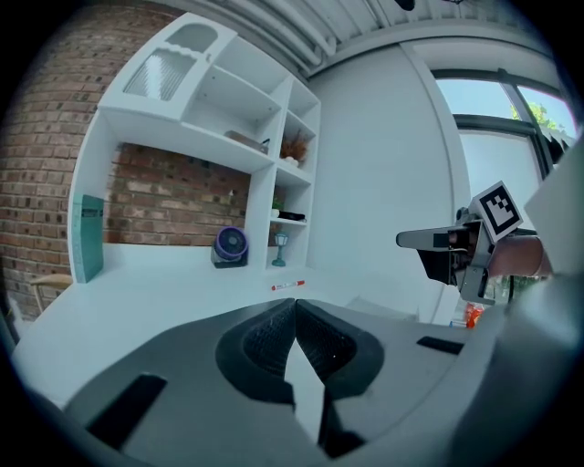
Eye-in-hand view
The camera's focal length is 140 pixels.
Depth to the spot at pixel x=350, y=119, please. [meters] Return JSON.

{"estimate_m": 0.775}

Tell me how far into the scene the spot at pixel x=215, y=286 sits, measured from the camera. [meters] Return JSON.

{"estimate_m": 0.397}

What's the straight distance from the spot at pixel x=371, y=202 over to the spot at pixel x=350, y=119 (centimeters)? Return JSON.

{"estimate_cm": 63.3}

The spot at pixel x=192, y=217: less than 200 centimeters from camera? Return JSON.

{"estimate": true}

